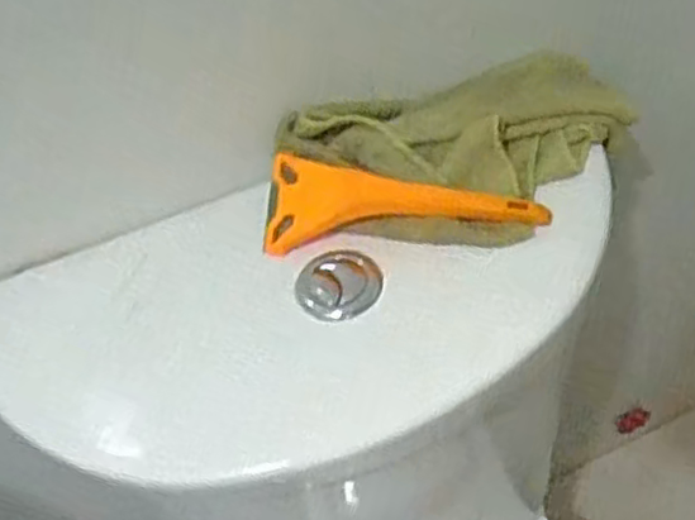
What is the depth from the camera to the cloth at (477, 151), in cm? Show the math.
Opposite edges: (277, 151), (596, 75)
True size across the line of sight ≈ 19.8 cm
Size in pixels = sqrt((596 - 277)^2 + (151 - 75)^2) = 328 px
Focal length ≈ 820 px
Distance from the camera = focal length * true size / size in pixels = 820 * 19.8 / 328 = 49.5 cm
